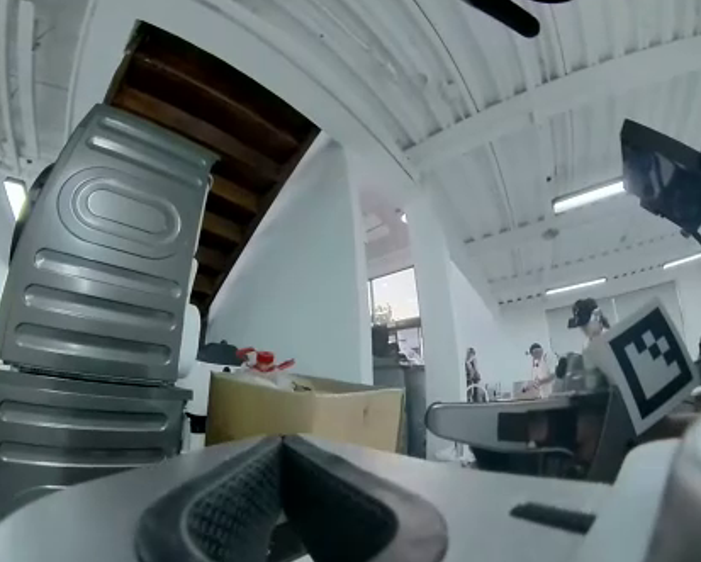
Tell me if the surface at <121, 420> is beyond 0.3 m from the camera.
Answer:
yes
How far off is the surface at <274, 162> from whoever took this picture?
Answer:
Maybe 176.9 cm.
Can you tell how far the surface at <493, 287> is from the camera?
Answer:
Maybe 567.9 cm.
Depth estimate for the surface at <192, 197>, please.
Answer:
That's 71.3 cm.
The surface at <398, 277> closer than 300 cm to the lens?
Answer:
no
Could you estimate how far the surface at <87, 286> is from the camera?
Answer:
Its depth is about 40.4 cm.
